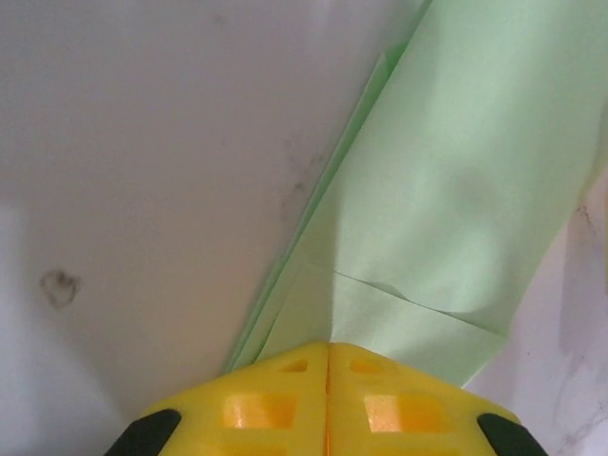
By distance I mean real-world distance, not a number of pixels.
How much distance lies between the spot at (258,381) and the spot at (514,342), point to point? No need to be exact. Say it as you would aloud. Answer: eleven centimetres
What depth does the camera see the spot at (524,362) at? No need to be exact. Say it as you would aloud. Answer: sixteen centimetres
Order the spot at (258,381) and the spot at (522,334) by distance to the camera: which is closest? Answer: the spot at (258,381)
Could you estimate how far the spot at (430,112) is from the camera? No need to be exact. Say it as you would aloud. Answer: nine centimetres
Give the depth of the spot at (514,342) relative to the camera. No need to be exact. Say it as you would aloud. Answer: fifteen centimetres
